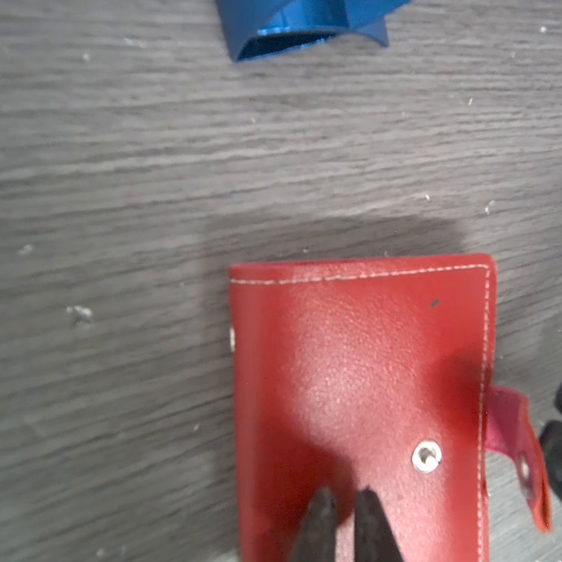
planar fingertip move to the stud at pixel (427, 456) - Right: 25 millimetres, then up: 8 millimetres
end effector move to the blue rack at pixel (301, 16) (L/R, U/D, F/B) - Left: 6 millimetres, then up: 102 millimetres, then forward: 35 millimetres
